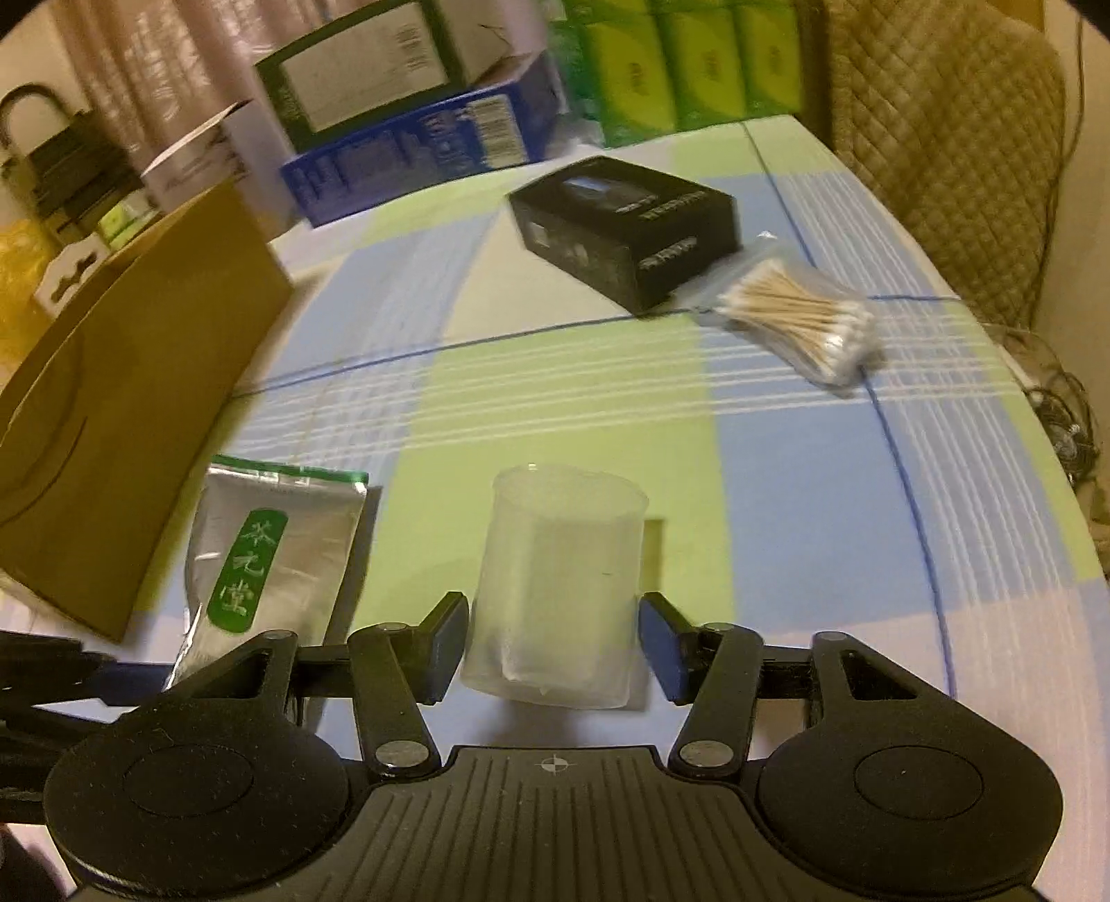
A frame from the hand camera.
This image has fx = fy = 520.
**After a left-right mirror of this image, would the silver tea pouch sit in the left or right half?**
Right

**Would the translucent plastic cup take up more of the picture if it were relocated to the silver tea pouch's position?**
No

**Cropping away the half of the image without the silver tea pouch, which half would be kept, left or right?**
Left

**To tow the brown cardboard box seen at column 109, row 411 closer to the centre of the photo, which side of it should the rope be tied to, left or right?**
Right

